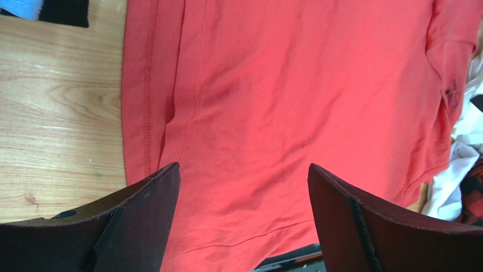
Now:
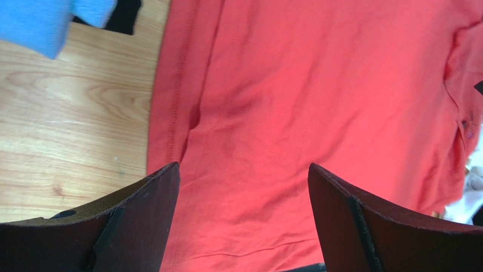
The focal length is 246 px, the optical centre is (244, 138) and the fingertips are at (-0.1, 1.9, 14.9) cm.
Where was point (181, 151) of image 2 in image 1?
[160, 147]
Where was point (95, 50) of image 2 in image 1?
[50, 46]
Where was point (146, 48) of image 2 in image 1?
[107, 41]
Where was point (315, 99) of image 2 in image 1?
[295, 80]
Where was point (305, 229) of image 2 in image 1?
[297, 212]
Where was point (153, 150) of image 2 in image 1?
[129, 148]
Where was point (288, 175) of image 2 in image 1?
[275, 160]
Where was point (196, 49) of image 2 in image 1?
[163, 38]
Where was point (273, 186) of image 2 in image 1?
[259, 173]
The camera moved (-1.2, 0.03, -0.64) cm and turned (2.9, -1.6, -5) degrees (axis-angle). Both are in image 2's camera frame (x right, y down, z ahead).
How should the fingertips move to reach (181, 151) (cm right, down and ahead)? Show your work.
Same point in image 1: (160, 147)
Lens distortion: small
With the camera's turn undone = (160, 147) rotated by (-2.9, 1.6, 5) degrees = (166, 152)
Shift in x = 166 - 181 = -15 px
Pixels from centre = 166 - 244 = -78 px
Depth = (focal length * move right - pixels from centre * move ahead) / shift = (246 * (-1.2) - (-78) * (-0.64)) / (-15) = (-295.2 - 49.92) / (-15) = -345.12 / (-15) = 23.0 cm
Right of the camera = (x - centre x) * depth / focal length = (181 - 244) * 23.0 / 246 = -5.9 cm
Down from the camera = (y - centre y) * depth / focal length = (151 - 138) * 23.0 / 246 = 1.2 cm
Offset = (right, down, depth) - fingertips = (-5.9, 1.2, 23.0) - (-0.1, 1.9, 14.9) = (-5.8, -0.7, 8.1) cm
Between the fingers? no
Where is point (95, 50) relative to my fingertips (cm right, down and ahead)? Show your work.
Same point in image 1: (50, 46)
Lens distortion: small
With the camera's turn undone = (50, 46) rotated by (-2.9, 1.6, 5) degrees = (72, 46)
Shift in x = 72 - 95 = -23 px
Pixels from centre = 72 - 244 = -172 px
Depth = (focal length * move right - pixels from centre * move ahead) / shift = (246 * (-1.2) - (-172) * (-0.64)) / (-23) = (-295.2 - 110.08) / (-23) = -405.28 / (-23) = 17.6 cm
Right of the camera ~ -10.9 cm
Down from the camera ~ -6.4 cm
Offset = (right, down, depth) - fingertips = (-10.9, -6.4, 17.6) - (-0.1, 1.9, 14.9) = (-10.8, -8.3, 2.7) cm
Between the fingers? no
